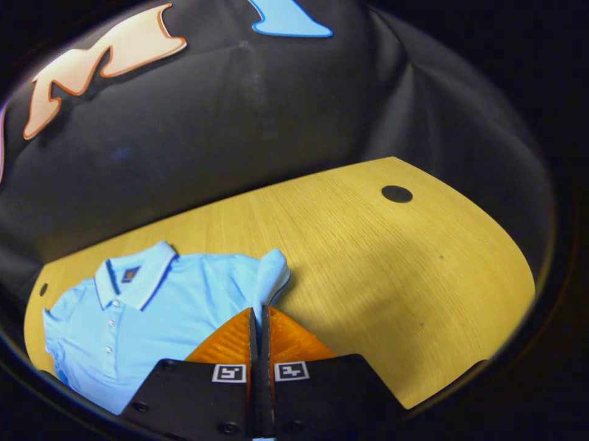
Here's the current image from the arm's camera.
Let me know the depth of the surface at 205,237. Measure in m. Just the number. 0.259
If you measured straight from the surface at 216,97 to the surface at 205,237 with a ruler, what would you get (m)? Just the number. 0.249
quick q: the surface at 400,151 under 0.3 meters from the cam? nope
i need the depth for the surface at 332,346
Measure in m. Just the number. 0.134
Figure out the depth difference between the surface at 282,188 and the closer surface at 248,296
Measure in m. Just the number. 0.167
